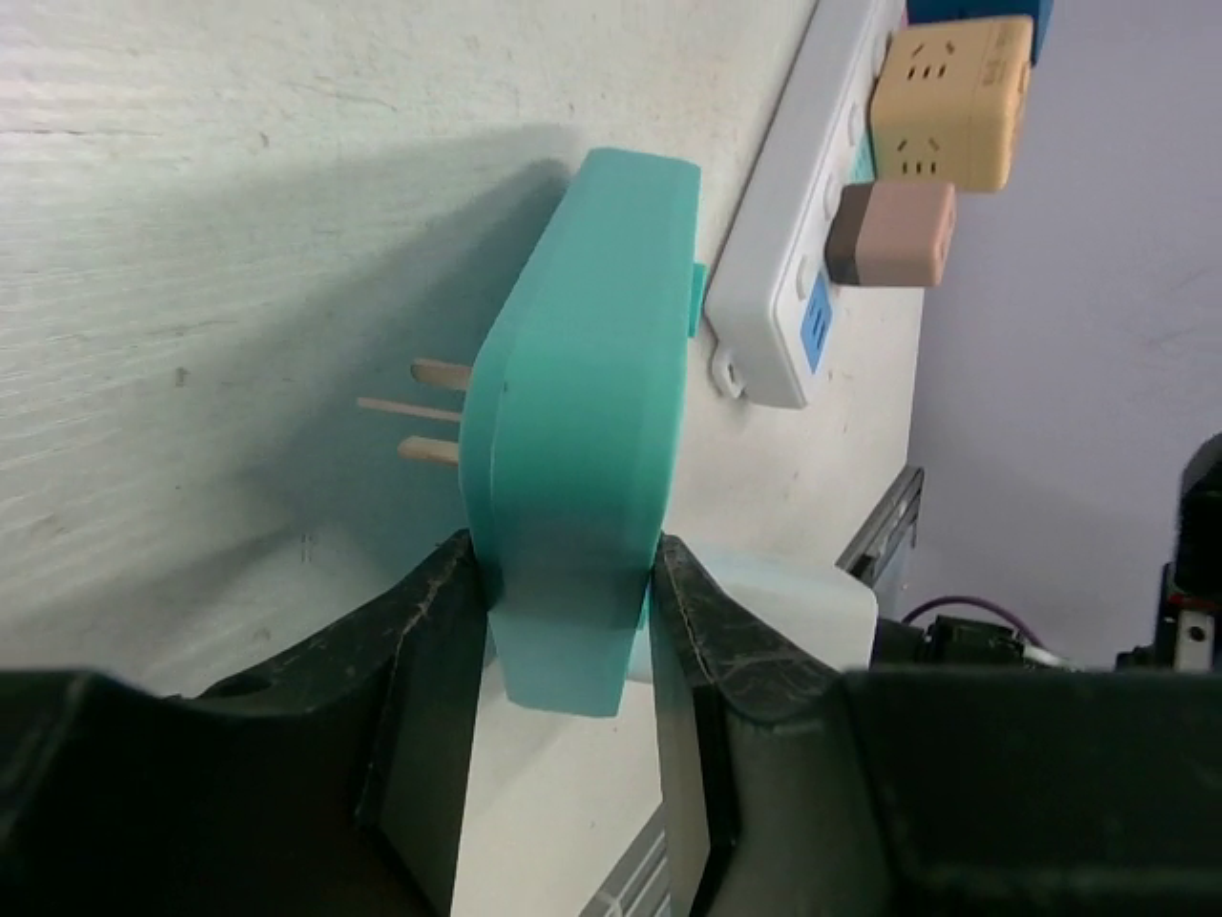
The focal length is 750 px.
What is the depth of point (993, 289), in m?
0.685
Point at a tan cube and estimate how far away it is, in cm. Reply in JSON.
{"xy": [949, 100], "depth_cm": 32.6}
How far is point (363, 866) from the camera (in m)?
0.073
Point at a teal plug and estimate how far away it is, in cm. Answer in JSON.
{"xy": [583, 440], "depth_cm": 10.6}
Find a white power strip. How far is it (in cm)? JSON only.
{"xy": [802, 249], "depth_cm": 29.7}
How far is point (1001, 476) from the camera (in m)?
0.742
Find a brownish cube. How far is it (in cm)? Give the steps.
Location: (890, 234)
Edges: (831, 230), (949, 238)
Size in pixels = √((949 - 831)² + (238 - 230)²) = 118 px
True size ≈ 4.7 cm
Depth = focal length × true size / size in pixels = 750 × 4.7 / 118 = 29.9 cm
